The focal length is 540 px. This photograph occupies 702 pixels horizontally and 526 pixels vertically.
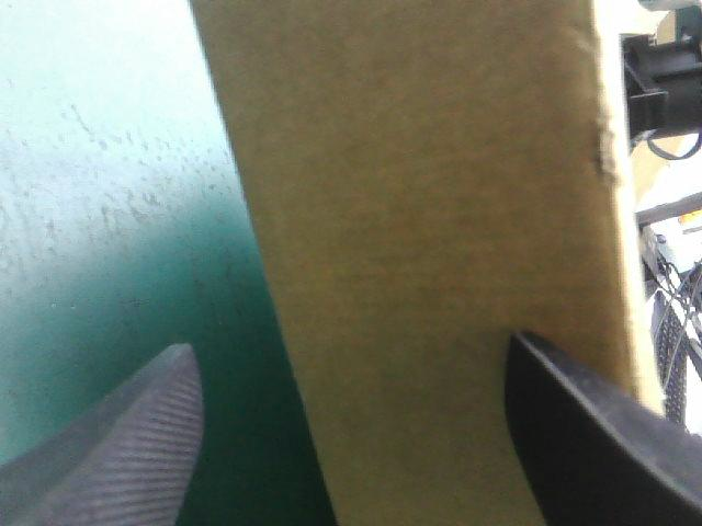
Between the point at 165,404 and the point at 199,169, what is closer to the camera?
the point at 165,404

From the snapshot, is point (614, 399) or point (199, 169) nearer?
point (614, 399)

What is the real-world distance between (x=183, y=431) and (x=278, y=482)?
0.270m

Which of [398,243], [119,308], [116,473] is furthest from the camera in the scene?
[119,308]

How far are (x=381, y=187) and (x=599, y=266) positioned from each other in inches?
1.94

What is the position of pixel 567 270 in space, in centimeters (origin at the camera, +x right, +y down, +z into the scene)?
(4.5, 0.7, 11.2)

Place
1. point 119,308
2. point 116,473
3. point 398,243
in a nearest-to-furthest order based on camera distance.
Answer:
point 116,473 → point 398,243 → point 119,308

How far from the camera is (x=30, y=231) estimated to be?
296 mm

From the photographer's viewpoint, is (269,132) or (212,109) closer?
(269,132)

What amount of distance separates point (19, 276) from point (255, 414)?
0.161m

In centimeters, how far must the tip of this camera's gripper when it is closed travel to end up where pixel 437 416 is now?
3.1

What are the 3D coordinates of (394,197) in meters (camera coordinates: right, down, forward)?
(0.011, -0.009, 0.126)

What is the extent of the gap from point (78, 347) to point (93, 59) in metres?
0.188

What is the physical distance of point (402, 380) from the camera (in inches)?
5.47

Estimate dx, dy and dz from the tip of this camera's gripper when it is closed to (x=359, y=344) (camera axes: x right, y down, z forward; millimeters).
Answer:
(2, -3, 22)

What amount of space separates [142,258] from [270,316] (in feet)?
0.325

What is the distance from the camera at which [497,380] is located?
0.126m

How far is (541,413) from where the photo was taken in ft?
0.331

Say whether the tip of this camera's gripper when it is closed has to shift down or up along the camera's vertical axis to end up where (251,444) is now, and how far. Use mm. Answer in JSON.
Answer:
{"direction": "down", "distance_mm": 100}

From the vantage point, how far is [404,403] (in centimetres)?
14.1

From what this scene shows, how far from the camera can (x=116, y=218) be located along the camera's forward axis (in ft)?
1.087

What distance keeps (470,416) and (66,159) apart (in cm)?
28.6

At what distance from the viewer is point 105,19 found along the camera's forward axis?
1.225 feet

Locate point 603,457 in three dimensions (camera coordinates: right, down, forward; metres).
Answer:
(0.037, 0.032, 0.079)

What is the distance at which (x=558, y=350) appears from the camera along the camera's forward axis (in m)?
0.106

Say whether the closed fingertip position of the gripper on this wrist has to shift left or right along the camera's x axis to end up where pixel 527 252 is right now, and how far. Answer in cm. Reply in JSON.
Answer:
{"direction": "right", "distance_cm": 3.7}

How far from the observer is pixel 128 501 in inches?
3.34
